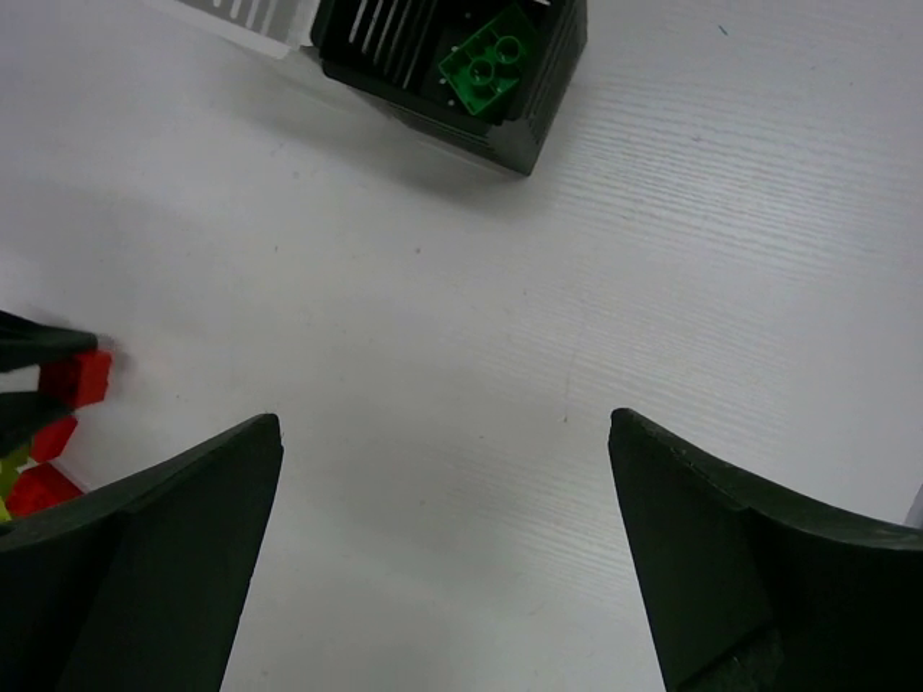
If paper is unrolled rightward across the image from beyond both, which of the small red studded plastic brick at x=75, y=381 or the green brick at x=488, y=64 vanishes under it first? The small red studded plastic brick
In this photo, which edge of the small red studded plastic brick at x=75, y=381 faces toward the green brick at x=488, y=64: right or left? Right
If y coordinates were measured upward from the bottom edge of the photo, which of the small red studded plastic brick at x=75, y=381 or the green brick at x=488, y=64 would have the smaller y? The small red studded plastic brick
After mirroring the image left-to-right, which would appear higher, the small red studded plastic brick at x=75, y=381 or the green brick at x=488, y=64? The green brick
